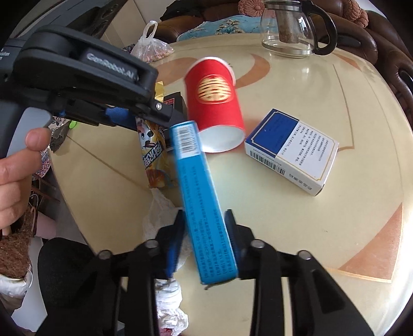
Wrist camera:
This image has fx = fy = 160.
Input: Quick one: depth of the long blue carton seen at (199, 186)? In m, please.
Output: 0.095 meters
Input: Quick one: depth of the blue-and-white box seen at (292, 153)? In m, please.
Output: 0.126 meters
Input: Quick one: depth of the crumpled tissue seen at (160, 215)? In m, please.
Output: 0.147 meters
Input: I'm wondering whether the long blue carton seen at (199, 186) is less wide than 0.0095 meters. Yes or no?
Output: no
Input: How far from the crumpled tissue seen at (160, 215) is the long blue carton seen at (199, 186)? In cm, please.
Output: 7.2 centimeters
